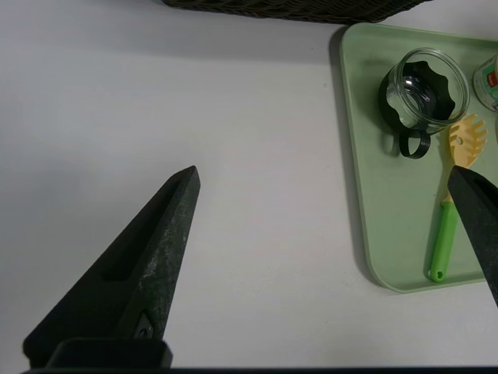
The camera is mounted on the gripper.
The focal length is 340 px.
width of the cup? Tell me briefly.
Roughly 8.6 centimetres.
